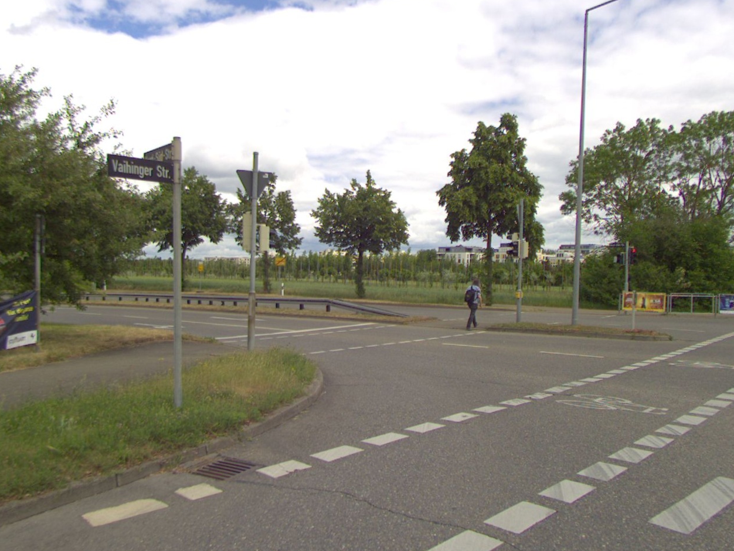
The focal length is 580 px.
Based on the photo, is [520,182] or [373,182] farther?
[373,182]

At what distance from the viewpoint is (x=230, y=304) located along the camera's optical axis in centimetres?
3367

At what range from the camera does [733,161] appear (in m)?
38.7

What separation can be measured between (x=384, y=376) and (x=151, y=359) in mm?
4493

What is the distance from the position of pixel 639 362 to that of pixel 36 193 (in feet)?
39.4

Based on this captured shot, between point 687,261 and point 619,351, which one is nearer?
point 619,351

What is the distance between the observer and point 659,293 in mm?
29415

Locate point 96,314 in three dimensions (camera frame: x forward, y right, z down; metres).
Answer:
(33.87, -16.36, 2.27)

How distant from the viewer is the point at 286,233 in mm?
48980

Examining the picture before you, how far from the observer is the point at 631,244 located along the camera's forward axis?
3648 centimetres

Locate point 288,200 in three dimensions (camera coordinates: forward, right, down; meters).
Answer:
(46.93, -6.47, -5.86)

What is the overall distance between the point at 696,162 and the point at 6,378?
162ft

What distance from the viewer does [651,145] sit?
1604 inches

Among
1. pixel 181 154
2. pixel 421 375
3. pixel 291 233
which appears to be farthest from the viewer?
pixel 291 233

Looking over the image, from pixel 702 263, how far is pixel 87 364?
35648 mm

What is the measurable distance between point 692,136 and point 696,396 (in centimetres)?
3921

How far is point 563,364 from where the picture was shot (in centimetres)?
1181

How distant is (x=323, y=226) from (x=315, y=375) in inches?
1342

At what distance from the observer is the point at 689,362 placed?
476 inches

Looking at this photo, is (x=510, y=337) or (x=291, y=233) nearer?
(x=510, y=337)

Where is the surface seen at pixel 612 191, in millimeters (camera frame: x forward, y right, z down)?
(40809, 16396, -5446)

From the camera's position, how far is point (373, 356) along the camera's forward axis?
13215mm

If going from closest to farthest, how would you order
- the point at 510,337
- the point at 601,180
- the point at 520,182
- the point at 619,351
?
the point at 619,351, the point at 510,337, the point at 520,182, the point at 601,180
